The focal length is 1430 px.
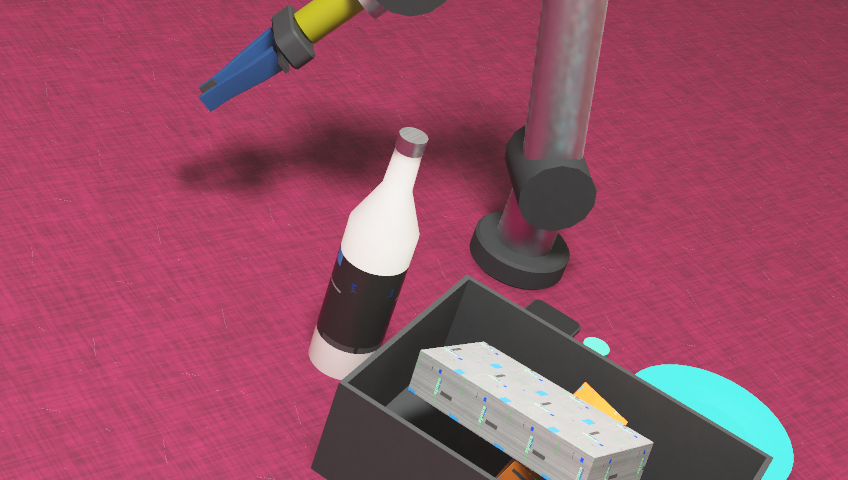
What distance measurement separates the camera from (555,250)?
1.82m

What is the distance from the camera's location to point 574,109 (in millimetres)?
1669

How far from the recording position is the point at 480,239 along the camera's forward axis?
5.901ft

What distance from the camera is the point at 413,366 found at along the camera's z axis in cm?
155.8

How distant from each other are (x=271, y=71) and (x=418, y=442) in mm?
485

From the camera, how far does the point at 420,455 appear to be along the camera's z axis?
1.36 m

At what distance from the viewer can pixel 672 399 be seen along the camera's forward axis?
149.9cm

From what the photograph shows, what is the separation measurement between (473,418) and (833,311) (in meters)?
0.76

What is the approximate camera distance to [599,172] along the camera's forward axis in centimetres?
208.5

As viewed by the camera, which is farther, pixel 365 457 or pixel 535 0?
pixel 535 0

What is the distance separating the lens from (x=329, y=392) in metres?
1.54

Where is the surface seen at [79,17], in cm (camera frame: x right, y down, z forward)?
(-49.0, -31.6, 202.6)

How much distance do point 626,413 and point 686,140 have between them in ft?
2.66

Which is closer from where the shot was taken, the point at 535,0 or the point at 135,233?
the point at 135,233

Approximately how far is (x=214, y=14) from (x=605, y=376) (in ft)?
3.06

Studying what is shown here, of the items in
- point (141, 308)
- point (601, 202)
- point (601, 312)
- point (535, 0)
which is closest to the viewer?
point (141, 308)

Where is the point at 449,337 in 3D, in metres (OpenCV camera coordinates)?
(0.029, 0.111, 1.617)

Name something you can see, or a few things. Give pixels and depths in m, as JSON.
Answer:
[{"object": "box", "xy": [527, 415], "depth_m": 1.364}]
